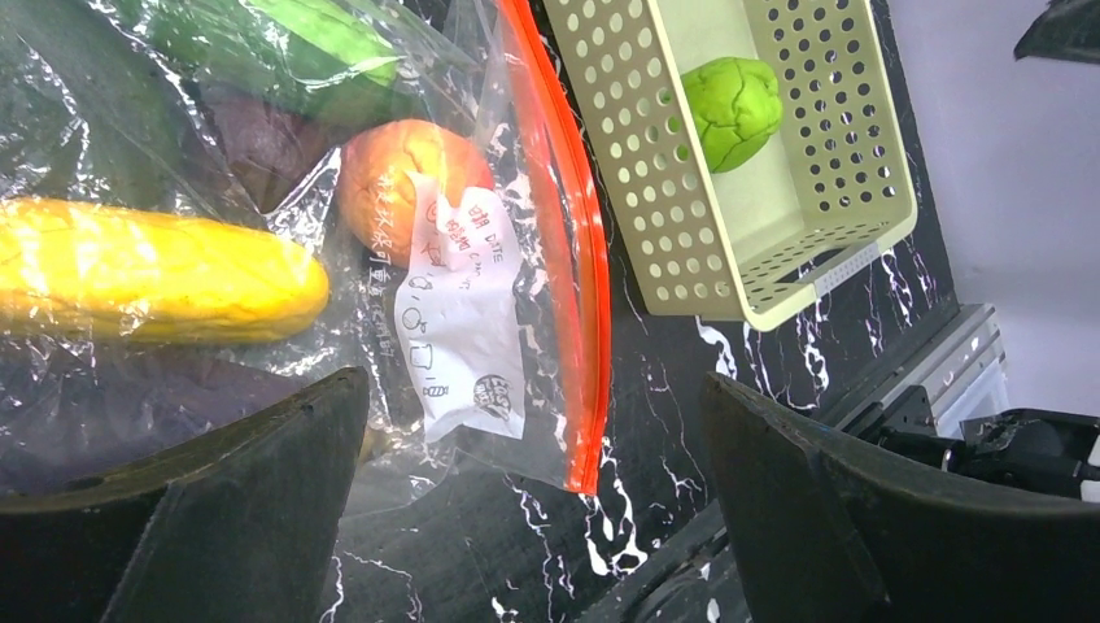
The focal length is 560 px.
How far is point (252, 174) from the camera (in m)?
0.197
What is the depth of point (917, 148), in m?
0.577
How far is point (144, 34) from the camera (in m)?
0.171
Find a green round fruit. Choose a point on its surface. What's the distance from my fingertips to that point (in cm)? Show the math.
Where the fingertips would meet: at (531, 384), depth ≈ 14.9 cm
Green round fruit: at (730, 87), depth ≈ 32.3 cm
Forward = object depth - fingertip depth = 32.3 - 14.9 = 17.4 cm
Right of the fingertips ≈ 11.3 cm
Down from the fingertips ≈ -15.1 cm
Straight-line distance = √(forward² + right² + down²) = √(17.4² + 11.3² + (-15.1)²) = 25.7 cm
